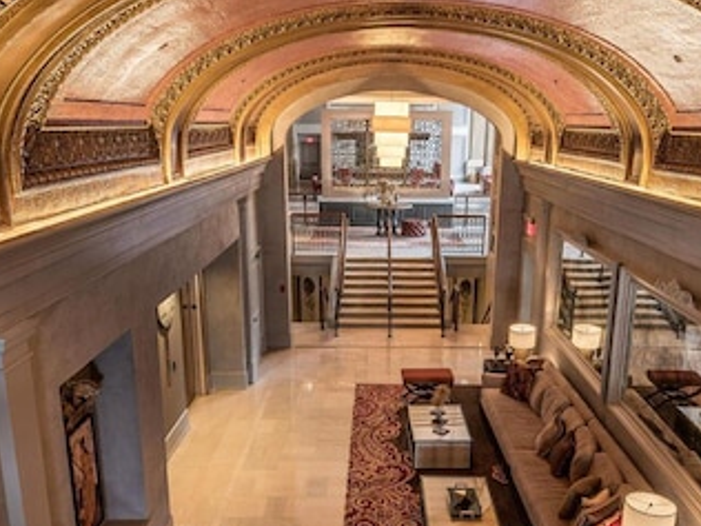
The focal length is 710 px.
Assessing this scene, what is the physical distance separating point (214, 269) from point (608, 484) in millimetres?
7220

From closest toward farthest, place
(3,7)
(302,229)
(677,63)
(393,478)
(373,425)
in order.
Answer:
(3,7) < (677,63) < (393,478) < (373,425) < (302,229)

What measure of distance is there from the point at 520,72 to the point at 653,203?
3.78 meters

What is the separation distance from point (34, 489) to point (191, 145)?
5.02 m

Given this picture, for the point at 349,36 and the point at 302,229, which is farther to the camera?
the point at 302,229

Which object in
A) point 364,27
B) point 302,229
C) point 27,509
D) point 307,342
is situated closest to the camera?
point 27,509

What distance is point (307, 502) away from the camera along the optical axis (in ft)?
28.0

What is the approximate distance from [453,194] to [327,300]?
9854 mm

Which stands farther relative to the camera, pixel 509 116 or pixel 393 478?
pixel 509 116

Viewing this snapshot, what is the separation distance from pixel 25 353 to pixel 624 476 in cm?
559

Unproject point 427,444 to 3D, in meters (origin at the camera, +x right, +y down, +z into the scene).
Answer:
(1.00, 2.33, 9.00)

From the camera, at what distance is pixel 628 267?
7446 millimetres

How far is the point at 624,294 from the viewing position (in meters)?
7.69

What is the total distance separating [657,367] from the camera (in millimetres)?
7410

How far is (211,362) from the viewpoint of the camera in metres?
12.2

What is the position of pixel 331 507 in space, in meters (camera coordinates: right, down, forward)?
(-0.20, 2.88, 8.40)

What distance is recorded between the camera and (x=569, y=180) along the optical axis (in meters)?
9.16

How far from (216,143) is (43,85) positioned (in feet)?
17.7

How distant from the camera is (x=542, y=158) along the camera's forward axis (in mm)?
11481

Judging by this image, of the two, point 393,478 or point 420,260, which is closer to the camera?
point 393,478

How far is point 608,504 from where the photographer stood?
6427 millimetres

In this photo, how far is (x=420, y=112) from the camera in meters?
23.3

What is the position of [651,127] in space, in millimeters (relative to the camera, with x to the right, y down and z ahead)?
(3009, -1353, 6861)
